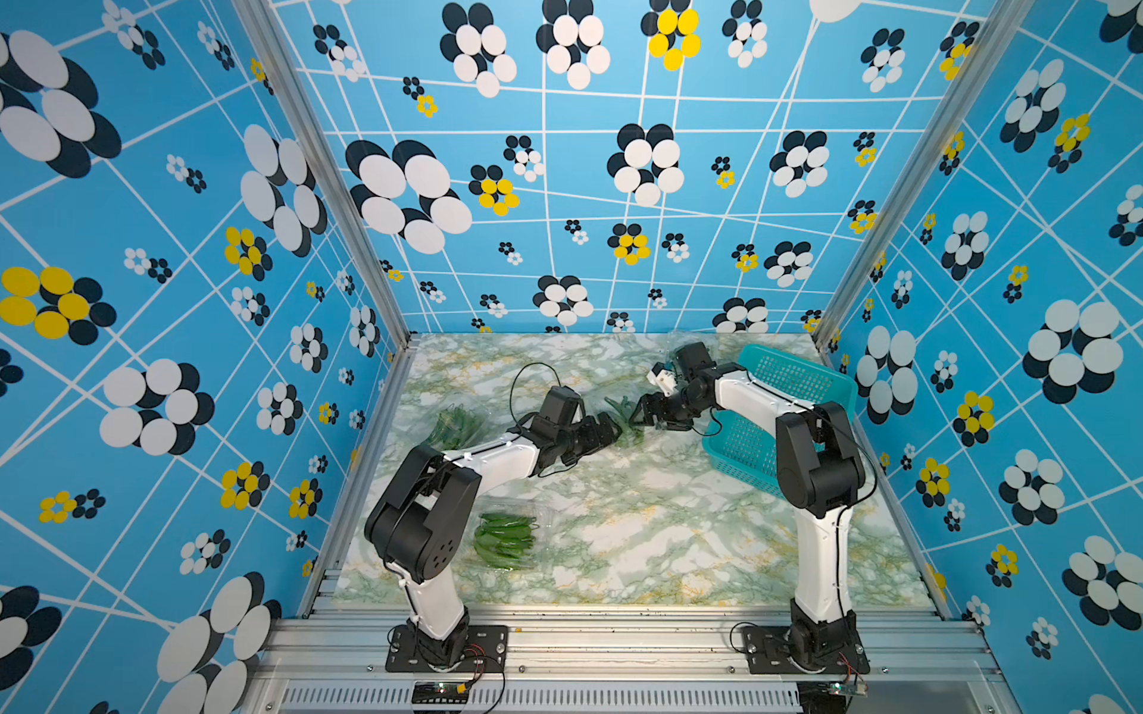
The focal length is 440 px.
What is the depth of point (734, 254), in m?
1.076
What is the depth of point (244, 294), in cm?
70.5
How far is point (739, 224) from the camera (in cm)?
100.5
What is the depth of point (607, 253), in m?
1.072
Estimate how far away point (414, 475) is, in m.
0.506
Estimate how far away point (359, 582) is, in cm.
82.6
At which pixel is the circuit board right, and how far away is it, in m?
(815, 695), 0.713 m
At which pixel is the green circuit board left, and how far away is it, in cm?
(422, 690), 73.2 cm
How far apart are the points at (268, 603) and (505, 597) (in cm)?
41.4
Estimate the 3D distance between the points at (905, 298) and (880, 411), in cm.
26.2
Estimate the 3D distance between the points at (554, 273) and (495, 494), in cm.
55.7
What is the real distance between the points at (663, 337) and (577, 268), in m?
0.319
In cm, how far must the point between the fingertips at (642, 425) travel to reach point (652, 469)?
10.1
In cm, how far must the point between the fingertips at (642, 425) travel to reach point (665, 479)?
12.9
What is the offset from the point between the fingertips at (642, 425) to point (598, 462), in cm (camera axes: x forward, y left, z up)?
-0.5, 10.0, -8.4
